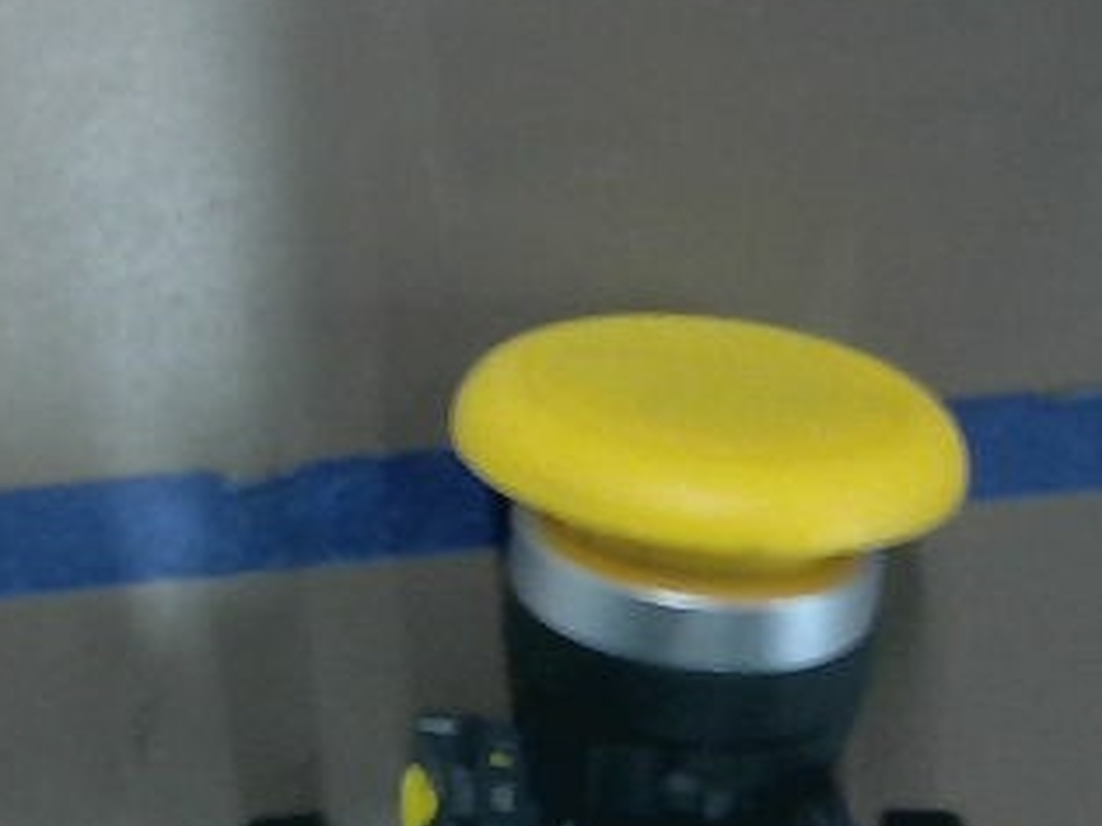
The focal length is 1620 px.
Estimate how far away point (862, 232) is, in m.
0.156
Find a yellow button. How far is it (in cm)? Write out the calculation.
Pixel: (683, 439)
Opposite edges: (452, 417), (963, 472)
Size in pixels = sqrt((963 - 452)^2 + (472 - 417)^2) = 514 px
Physical size ≈ 4.5 cm
Depth = focal length * physical size / size in pixels = 1620 * 4.5 / 514 = 14.2 cm
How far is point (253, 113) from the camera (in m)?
0.152
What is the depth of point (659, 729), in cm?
12.8
